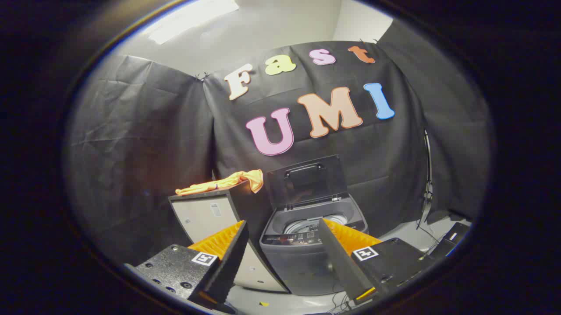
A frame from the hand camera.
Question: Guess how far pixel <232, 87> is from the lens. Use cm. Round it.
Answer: The depth of pixel <232, 87> is 91 centimetres.

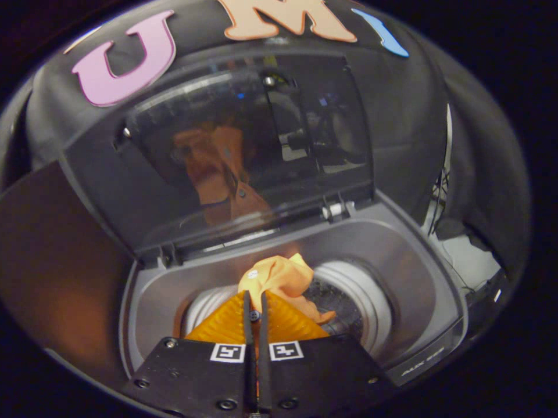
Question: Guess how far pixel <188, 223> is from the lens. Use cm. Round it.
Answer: The depth of pixel <188, 223> is 22 centimetres.

